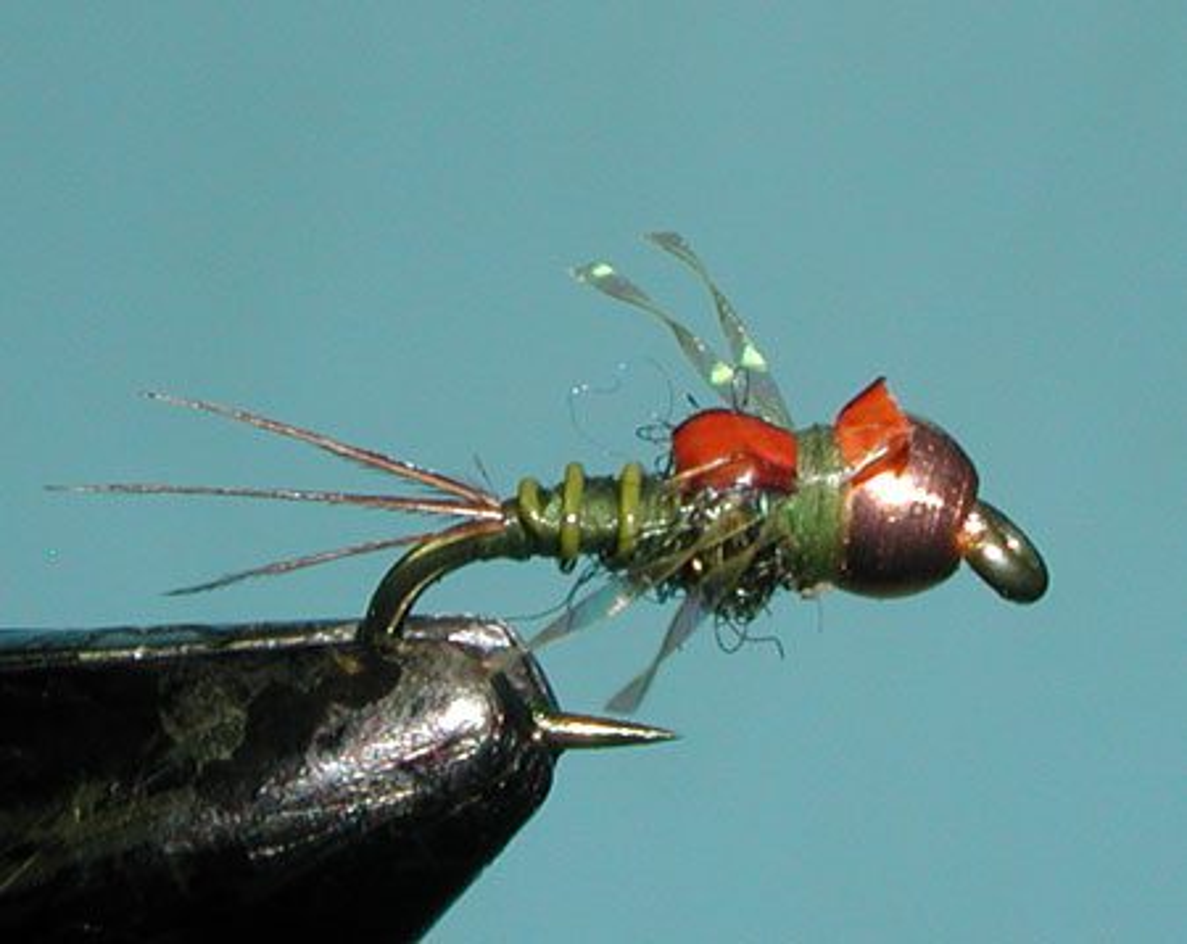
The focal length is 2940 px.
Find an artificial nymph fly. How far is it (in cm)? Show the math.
Location: (700, 502)
Opposite edges: (83, 486), (985, 502)
Apparent span = sqrt((985 - 83)^2 + (502 - 486)^2) = 902 px
Actual span ≈ 1.2 cm
Depth = focal length * actual span / apparent span = 2940 * 1.2 / 902 = 3.9 cm
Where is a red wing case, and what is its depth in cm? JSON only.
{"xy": [734, 452], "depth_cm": 4.0}
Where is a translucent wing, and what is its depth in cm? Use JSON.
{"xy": [695, 344], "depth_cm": 4.3}
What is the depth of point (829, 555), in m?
0.040
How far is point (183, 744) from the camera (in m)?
0.038
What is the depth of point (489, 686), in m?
0.039
